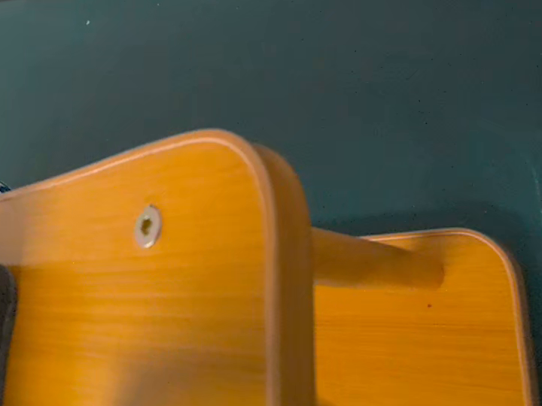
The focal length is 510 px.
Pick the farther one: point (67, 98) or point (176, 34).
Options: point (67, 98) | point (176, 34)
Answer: point (67, 98)
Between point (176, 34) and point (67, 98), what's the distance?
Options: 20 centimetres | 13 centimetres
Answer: 13 centimetres
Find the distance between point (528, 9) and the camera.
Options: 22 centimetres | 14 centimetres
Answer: 22 centimetres
